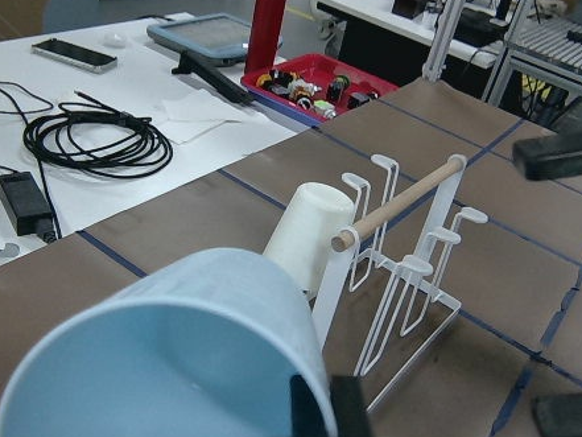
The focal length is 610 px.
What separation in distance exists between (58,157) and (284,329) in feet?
2.887

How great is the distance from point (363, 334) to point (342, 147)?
43.0cm

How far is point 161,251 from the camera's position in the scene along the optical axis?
2.307 ft

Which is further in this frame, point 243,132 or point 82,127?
point 243,132

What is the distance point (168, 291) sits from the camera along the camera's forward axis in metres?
0.142

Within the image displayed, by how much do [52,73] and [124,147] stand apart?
313mm

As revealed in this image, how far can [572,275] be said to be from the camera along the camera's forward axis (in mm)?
840

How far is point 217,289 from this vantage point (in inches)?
5.71

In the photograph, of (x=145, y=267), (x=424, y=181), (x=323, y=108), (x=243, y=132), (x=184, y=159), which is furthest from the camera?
(x=323, y=108)

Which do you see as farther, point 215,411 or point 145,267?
point 145,267

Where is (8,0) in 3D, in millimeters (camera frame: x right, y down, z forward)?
(-1273, -982, 2712)

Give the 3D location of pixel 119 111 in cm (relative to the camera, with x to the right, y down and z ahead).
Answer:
(-31.5, -19.6, 111.4)

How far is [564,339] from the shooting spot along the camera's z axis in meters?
0.724

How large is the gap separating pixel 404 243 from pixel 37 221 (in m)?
0.479

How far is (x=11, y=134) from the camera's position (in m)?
0.982

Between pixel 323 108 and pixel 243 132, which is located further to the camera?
pixel 323 108

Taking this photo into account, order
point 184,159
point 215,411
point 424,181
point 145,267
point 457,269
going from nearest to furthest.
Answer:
point 215,411, point 424,181, point 145,267, point 457,269, point 184,159

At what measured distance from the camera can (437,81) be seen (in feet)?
4.484

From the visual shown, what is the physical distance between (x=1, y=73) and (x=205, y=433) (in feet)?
3.746

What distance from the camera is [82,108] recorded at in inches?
42.39

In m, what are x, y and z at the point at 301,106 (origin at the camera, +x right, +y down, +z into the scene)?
(0.021, -0.227, 1.227)

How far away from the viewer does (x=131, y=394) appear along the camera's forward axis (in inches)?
7.29

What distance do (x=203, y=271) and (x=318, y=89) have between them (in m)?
1.197
